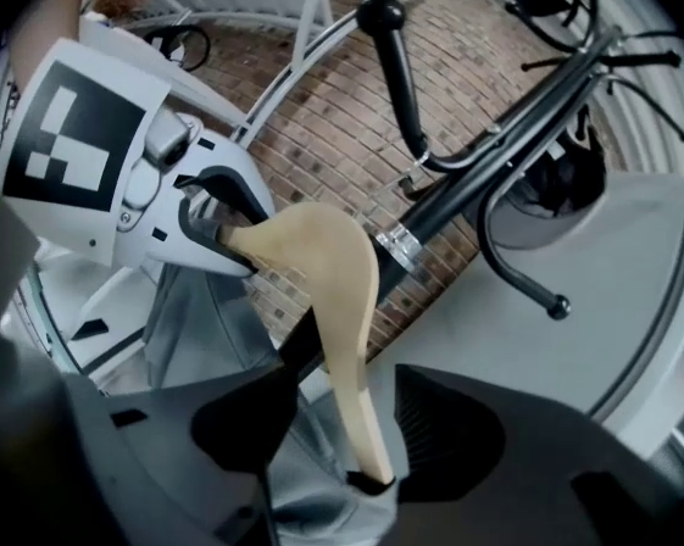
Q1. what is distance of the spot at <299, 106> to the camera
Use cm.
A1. Approx. 47.0 centimetres

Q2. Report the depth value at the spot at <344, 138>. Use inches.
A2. Approx. 19.5 inches

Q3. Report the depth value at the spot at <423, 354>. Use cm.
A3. Approx. 45.3 centimetres

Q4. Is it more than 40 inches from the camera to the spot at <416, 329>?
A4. Nope

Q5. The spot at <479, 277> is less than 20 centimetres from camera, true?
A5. Nope

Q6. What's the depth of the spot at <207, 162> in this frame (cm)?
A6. Approx. 9.6 centimetres

